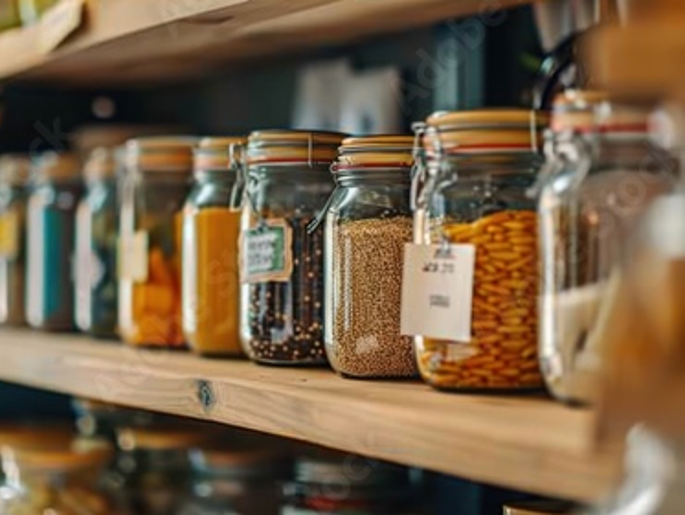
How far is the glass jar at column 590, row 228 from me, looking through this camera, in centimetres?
approx. 151.1 centimetres
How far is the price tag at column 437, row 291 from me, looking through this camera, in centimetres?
approx. 164.0 centimetres
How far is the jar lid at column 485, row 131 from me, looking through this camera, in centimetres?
approx. 164.2 centimetres
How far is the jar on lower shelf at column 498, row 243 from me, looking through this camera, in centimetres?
approx. 161.8 centimetres
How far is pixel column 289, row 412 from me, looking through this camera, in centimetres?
approx. 168.6 centimetres
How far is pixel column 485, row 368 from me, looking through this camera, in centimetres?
approx. 161.4 centimetres
